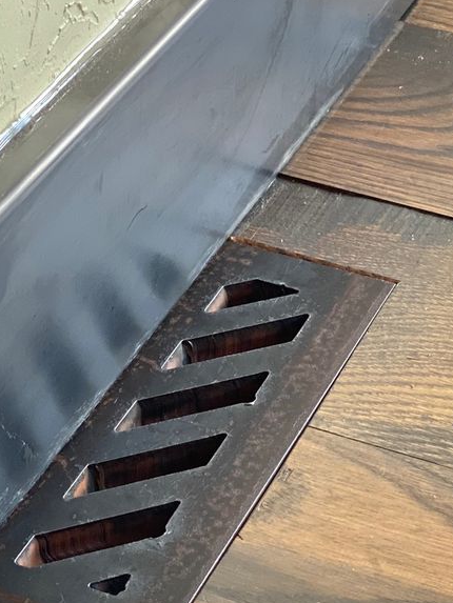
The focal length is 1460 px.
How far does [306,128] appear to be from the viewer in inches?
43.3

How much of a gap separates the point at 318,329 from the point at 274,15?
226 millimetres

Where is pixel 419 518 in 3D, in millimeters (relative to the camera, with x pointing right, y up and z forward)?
(106, -119, 794)

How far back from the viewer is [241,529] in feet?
2.58

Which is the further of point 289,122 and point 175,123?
point 289,122

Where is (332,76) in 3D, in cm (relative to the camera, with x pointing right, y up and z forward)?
(8, 17, 112)

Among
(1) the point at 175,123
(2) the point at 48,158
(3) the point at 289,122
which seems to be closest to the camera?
(2) the point at 48,158

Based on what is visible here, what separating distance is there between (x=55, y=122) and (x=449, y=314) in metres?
0.30

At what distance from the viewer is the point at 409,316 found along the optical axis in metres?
0.93

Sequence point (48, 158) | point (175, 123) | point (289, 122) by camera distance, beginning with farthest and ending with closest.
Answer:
point (289, 122) → point (175, 123) → point (48, 158)

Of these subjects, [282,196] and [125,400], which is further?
[282,196]

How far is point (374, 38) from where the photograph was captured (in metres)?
1.19

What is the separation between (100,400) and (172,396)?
0.14ft

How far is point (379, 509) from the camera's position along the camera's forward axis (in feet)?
2.62

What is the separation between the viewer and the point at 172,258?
926mm

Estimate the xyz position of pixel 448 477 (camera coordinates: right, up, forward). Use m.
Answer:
(0.13, -0.10, 0.82)

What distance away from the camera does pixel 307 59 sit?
107 cm

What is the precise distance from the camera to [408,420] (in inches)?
33.8

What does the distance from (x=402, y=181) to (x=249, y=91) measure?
14 centimetres

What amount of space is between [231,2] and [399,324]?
0.75 ft

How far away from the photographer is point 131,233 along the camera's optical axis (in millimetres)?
865

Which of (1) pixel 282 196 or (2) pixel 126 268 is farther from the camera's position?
(1) pixel 282 196

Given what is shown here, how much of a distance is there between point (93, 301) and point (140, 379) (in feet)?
0.23
